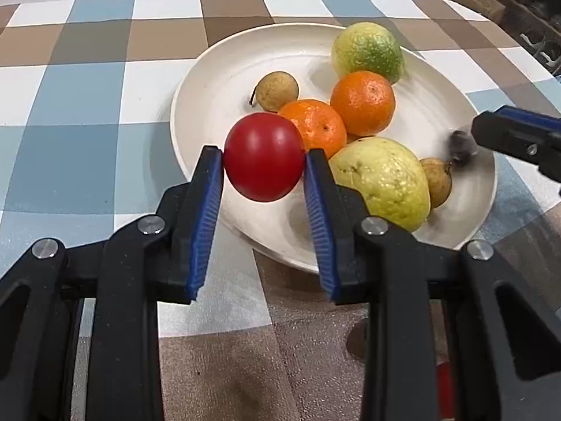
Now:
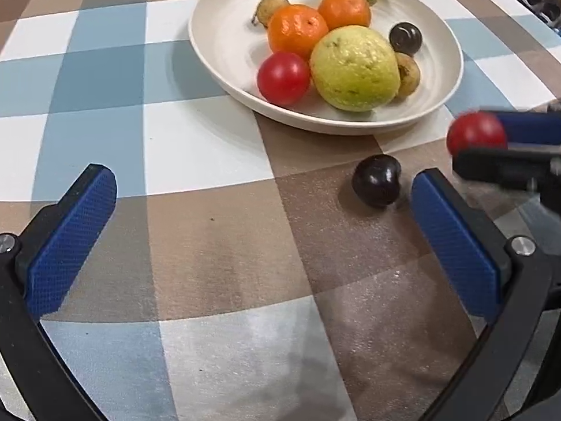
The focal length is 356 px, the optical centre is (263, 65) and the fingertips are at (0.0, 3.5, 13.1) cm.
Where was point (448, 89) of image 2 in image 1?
[480, 206]
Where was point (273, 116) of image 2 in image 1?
[276, 257]
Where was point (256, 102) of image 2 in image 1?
[256, 241]
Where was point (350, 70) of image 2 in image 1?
[374, 205]
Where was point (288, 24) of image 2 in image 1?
[298, 130]
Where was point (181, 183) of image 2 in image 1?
[164, 325]
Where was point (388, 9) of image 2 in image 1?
[410, 86]
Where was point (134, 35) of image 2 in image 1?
[107, 108]
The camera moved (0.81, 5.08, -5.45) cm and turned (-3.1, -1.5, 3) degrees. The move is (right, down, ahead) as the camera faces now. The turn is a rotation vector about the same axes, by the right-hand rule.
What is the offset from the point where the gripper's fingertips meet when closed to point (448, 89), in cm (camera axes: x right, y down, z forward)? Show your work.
Match in image 1: (480, 206)
Lens distortion: too large to triangulate
Estimated depth ≈ 22.6 cm
Right of the camera ≈ 13.0 cm
Down from the camera ≈ 1.7 cm
From the fingertips = (right, down, depth) − fingertips = (13.0, 1.7, 22.6) − (0.0, 3.5, 13.1) = (13.0, -1.8, 9.5) cm
If I closed now, would that point be between the fingertips? no
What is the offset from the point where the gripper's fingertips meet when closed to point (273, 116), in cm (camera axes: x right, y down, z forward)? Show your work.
Match in image 1: (276, 257)
Lens distortion: too large to triangulate
Estimated depth ≈ 20.6 cm
Right of the camera = (x − centre x) × depth / focal length = (273 − 263) × 20.6 / 356 = 0.6 cm
Down from the camera = (y − centre y) × depth / focal length = (116 − 65) × 20.6 / 356 = 3.0 cm
From the fingertips = (right, down, depth) − fingertips = (0.6, 3.0, 20.6) − (0.0, 3.5, 13.1) = (0.6, -0.5, 7.5) cm
If I closed now, would that point be between the fingertips? no
